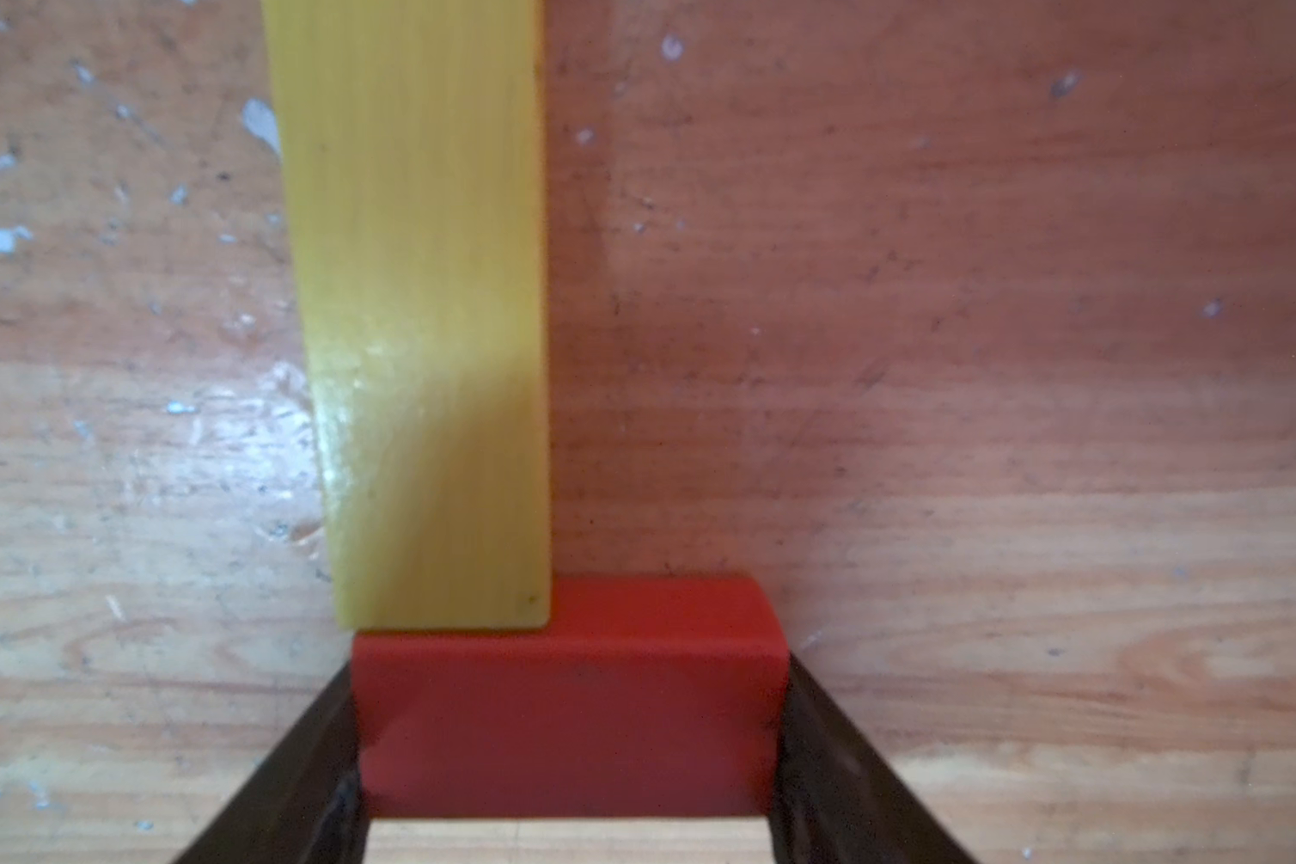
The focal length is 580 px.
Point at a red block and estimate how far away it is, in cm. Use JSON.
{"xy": [618, 713], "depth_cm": 8.0}
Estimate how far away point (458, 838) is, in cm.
10.6
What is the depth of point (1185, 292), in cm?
8.3
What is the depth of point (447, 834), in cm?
10.6
